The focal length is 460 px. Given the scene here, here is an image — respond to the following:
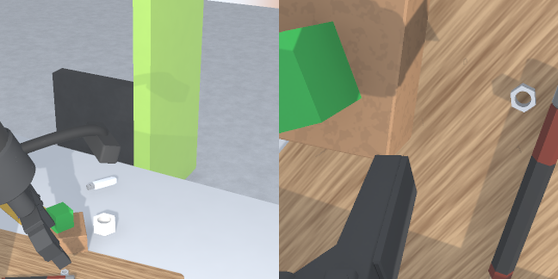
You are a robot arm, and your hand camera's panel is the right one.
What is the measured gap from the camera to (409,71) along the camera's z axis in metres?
0.18

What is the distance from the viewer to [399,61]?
165 mm

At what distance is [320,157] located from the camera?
0.22 metres

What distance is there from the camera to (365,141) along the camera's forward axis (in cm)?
17.9

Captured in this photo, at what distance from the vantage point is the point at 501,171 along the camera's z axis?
19.9cm

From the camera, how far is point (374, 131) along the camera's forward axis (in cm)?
17.7

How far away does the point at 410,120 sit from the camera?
197 mm

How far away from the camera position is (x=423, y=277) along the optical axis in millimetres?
228

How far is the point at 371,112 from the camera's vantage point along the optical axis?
0.17 meters
